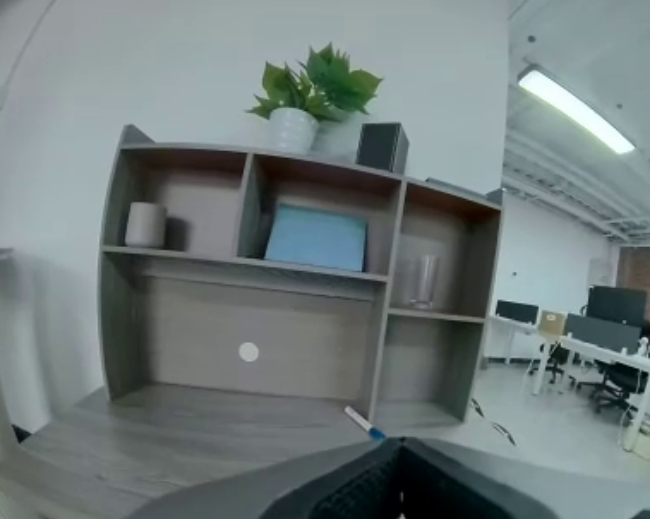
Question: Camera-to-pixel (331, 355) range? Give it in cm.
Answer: 63.5cm

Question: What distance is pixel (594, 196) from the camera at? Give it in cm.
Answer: 248.1cm

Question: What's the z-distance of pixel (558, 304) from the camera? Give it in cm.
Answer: 296.2cm

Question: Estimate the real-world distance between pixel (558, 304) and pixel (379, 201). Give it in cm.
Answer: 424.3cm

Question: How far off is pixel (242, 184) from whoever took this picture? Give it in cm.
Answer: 51.6cm

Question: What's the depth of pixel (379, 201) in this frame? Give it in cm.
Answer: 65.1cm

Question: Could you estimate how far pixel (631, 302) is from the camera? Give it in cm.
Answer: 118.9cm

